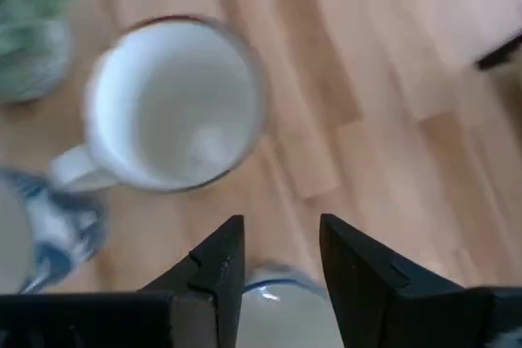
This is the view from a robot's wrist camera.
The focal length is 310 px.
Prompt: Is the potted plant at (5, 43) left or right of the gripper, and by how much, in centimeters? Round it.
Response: left by 16

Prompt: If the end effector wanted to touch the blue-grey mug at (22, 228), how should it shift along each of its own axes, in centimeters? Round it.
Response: left by 14, down by 3, forward by 5

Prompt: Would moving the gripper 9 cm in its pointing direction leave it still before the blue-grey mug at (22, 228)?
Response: no

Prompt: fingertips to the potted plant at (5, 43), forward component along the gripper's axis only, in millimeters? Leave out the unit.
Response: 103

